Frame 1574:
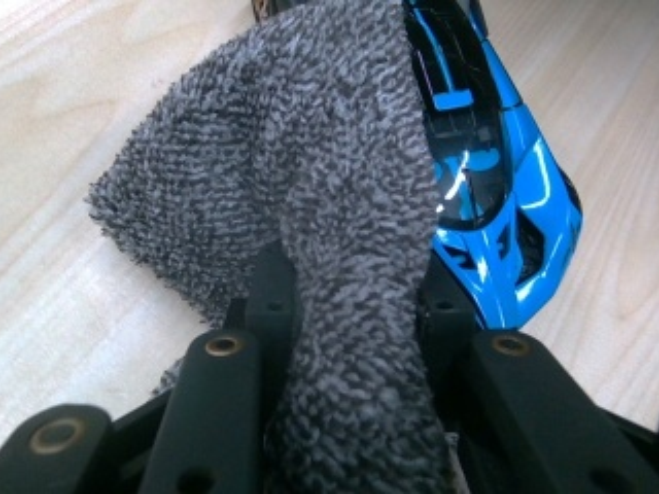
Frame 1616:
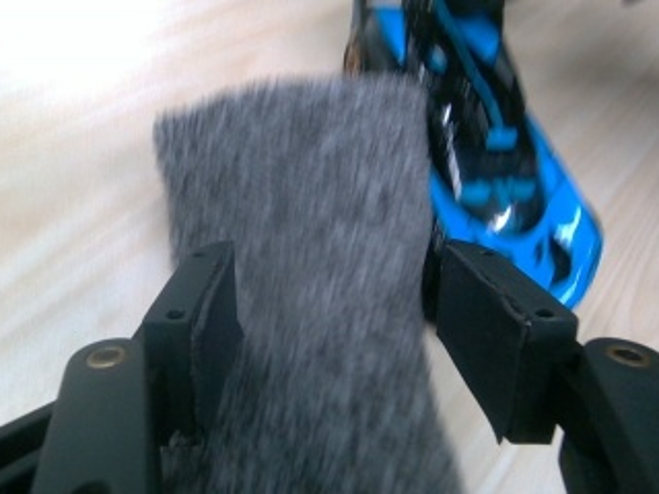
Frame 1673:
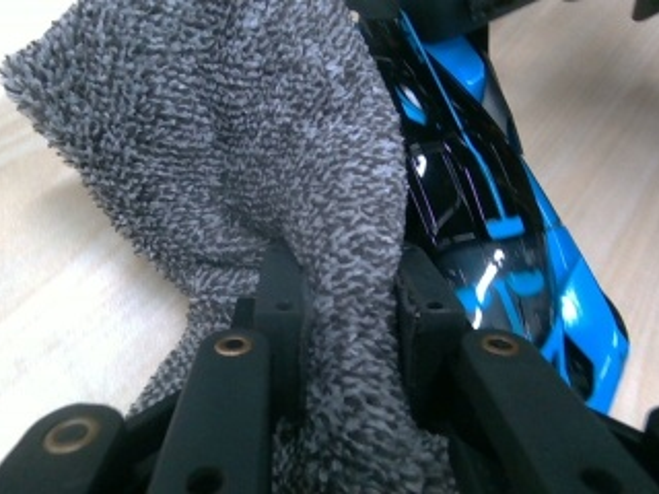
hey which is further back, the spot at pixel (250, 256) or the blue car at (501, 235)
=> blue car at (501, 235)
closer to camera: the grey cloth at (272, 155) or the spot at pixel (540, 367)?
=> spot at pixel (540, 367)
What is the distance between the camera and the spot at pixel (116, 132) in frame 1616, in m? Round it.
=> 0.16
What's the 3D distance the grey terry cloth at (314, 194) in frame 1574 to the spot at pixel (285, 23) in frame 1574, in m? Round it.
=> 0.04
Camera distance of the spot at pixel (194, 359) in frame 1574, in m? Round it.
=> 0.07
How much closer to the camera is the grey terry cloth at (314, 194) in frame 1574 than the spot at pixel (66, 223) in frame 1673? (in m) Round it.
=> 0.03
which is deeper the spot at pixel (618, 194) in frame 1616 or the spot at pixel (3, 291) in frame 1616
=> spot at pixel (618, 194) in frame 1616
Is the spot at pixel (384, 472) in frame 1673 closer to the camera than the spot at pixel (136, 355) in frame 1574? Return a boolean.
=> True
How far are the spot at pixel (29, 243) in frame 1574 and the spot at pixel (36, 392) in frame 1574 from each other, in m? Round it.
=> 0.04
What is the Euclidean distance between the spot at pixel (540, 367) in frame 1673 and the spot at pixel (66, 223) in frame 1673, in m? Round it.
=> 0.12
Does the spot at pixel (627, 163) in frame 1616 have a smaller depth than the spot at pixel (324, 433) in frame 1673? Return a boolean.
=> False
